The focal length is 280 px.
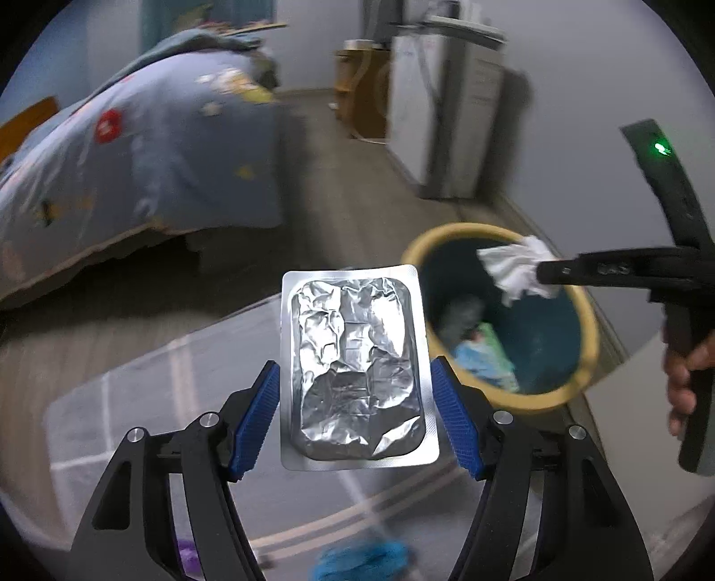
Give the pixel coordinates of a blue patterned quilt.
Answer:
(134, 148)

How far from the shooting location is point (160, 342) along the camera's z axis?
1.645 ft

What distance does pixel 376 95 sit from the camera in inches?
42.68

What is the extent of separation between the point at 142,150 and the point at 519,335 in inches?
29.05

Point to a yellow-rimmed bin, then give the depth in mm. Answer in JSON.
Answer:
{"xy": [586, 331], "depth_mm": 244}

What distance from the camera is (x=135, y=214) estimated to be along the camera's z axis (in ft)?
1.313

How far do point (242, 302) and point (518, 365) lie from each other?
569mm

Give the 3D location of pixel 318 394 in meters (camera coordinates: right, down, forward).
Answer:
(-0.017, 0.042, 0.110)

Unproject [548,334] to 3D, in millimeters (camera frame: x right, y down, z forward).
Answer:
(277, 57, 327)

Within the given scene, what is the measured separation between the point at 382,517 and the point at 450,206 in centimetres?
89.0

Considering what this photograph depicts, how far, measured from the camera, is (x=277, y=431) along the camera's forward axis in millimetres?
211

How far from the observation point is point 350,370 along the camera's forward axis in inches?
4.39

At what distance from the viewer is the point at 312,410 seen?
0.358 ft

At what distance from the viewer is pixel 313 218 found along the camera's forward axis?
0.783 m

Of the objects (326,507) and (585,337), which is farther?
(585,337)

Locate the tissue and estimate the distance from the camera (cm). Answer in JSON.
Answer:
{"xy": [514, 268], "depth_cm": 19.6}

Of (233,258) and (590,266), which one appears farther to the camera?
(233,258)

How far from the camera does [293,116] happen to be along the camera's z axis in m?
1.626

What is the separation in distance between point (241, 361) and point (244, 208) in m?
0.326

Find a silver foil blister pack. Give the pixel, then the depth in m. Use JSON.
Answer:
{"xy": [355, 358], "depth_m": 0.113}

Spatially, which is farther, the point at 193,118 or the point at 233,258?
the point at 233,258
